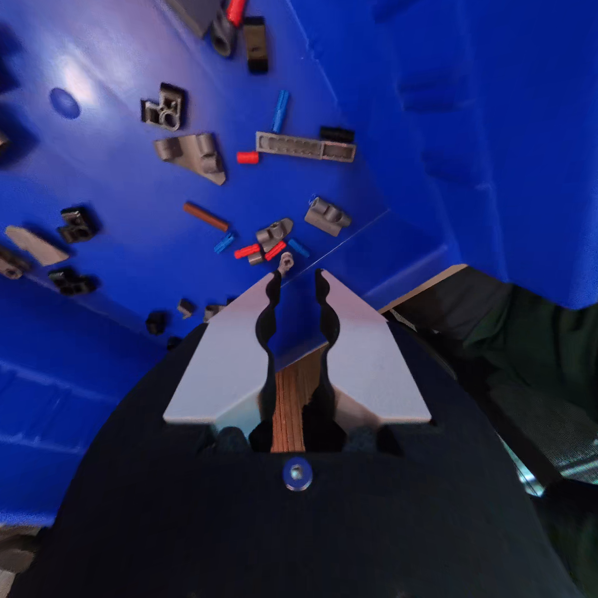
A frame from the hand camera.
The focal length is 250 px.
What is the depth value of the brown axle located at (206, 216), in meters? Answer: approx. 0.132 m
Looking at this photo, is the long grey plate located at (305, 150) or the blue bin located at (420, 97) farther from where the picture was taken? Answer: the long grey plate
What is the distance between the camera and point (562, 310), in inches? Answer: approx. 10.1 in
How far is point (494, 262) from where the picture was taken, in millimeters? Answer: approx. 95 mm
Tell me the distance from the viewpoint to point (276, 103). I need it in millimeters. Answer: approx. 112 mm
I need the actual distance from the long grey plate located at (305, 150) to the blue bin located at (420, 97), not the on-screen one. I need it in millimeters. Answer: approx. 62 mm
